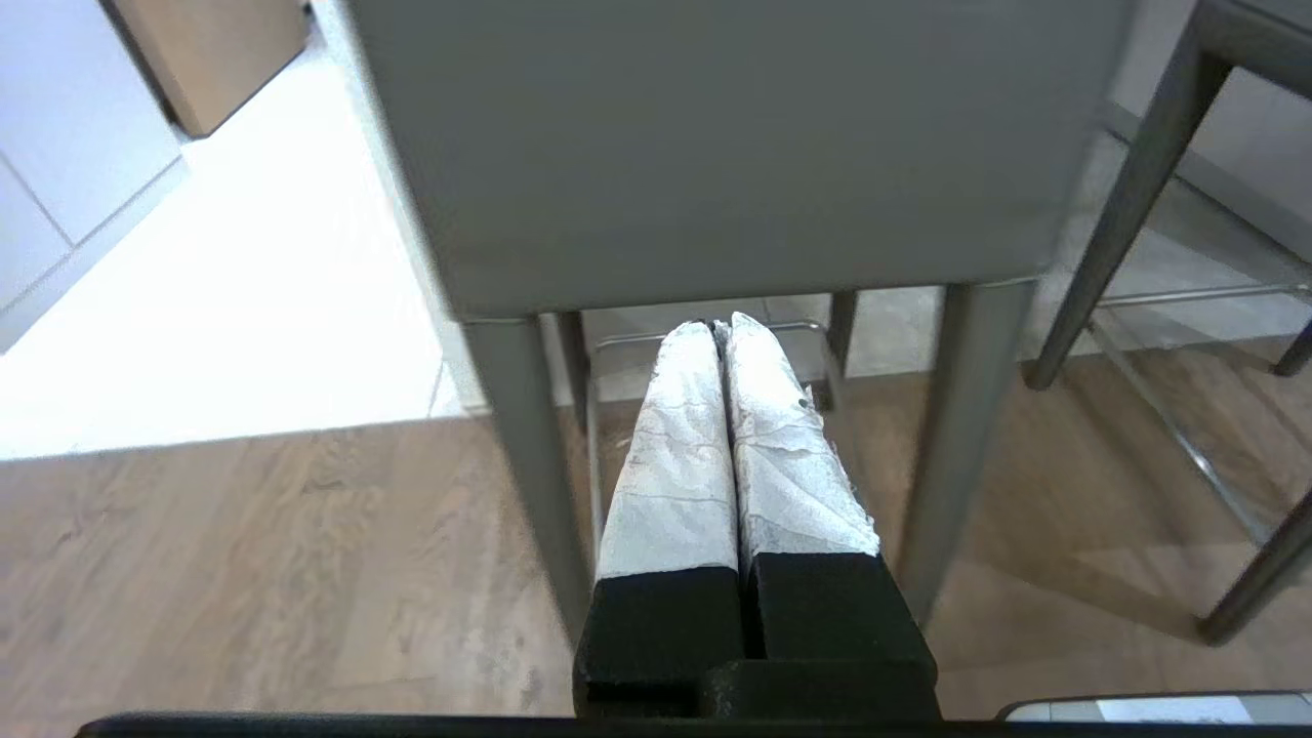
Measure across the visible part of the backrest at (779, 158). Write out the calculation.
Physical span ≈ 36.0 cm
Endpoints: (400, 158), (1083, 158)
Apparent span = 1083 - 400 = 683 px
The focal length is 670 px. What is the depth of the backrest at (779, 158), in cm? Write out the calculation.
Distance from the camera = focal length × physical span / apparent span = 670 × 36.0 / 683 = 35.3 cm
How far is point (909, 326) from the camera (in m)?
1.20
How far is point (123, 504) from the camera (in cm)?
101.5
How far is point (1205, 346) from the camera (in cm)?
110.0
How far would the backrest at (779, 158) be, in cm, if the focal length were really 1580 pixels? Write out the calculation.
Distance from the camera = focal length × physical span / apparent span = 1580 × 36.0 / 683 = 83.3 cm
